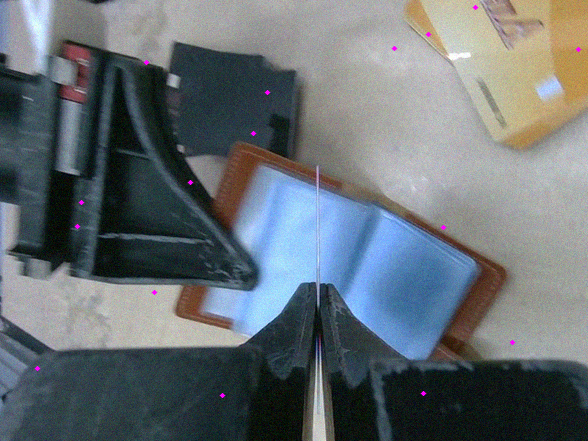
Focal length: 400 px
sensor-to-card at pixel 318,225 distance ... 204 mm
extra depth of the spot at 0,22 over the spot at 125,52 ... 210 mm
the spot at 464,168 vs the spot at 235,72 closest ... the spot at 464,168
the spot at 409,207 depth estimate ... 208 mm
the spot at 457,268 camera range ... 176 mm
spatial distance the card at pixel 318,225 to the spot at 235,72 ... 126 mm
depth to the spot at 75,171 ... 167 mm
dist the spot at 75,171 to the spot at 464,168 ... 173 mm
